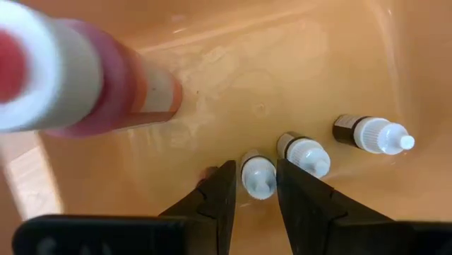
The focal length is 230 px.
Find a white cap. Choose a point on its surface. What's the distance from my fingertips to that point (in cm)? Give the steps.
Where the fingertips would meet: pixel (249, 170), depth ≈ 11.0 cm
White cap: pixel (55, 100), depth ≈ 4.7 cm
Forward = object depth − fingertip depth = 4.7 − 11.0 = -6.3 cm
Right of the fingertips ≈ -4.6 cm
Down from the fingertips ≈ -2.5 cm
Straight-line distance = √(forward² + right² + down²) = √((-6.3)² + (-4.6)² + (-2.5)²) = 8.2 cm
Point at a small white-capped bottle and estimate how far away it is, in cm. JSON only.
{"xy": [258, 167], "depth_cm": 9.8}
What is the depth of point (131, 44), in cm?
12.6
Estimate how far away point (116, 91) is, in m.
0.06
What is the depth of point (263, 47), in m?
0.14
